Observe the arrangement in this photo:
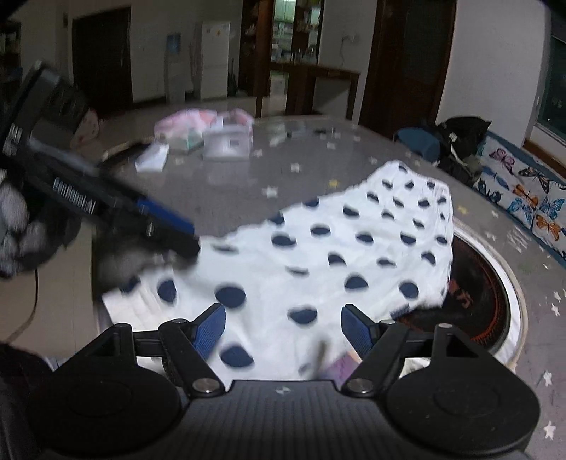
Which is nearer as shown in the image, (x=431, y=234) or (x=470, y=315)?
(x=470, y=315)

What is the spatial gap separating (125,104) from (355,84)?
3.79 metres

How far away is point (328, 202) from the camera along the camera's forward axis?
331 mm

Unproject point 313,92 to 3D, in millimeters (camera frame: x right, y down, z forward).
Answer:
(385, -1890, 2856)

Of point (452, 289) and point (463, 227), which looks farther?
point (463, 227)

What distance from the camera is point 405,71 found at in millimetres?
1878

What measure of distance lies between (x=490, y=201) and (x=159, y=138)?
5.495 ft

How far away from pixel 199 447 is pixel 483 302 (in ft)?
1.10

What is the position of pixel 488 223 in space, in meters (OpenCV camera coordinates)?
(0.384, -0.040, 0.379)

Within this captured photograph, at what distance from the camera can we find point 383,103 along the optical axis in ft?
7.30

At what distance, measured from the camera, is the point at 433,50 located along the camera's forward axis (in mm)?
1525

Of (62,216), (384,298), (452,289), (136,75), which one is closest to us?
(62,216)

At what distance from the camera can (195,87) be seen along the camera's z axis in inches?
150.01

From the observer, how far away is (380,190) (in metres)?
0.38

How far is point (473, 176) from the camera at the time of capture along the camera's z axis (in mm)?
1232

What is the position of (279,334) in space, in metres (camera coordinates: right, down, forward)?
(-0.002, 0.064, 0.180)

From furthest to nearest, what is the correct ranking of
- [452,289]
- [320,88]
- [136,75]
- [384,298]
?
[136,75] → [320,88] → [452,289] → [384,298]

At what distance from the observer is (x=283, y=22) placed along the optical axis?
3.42 metres

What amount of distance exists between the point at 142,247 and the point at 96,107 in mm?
4841

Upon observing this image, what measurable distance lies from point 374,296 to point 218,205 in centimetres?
22.8

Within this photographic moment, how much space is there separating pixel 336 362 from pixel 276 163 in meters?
0.36

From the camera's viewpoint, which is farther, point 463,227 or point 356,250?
point 463,227

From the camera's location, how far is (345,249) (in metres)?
0.28
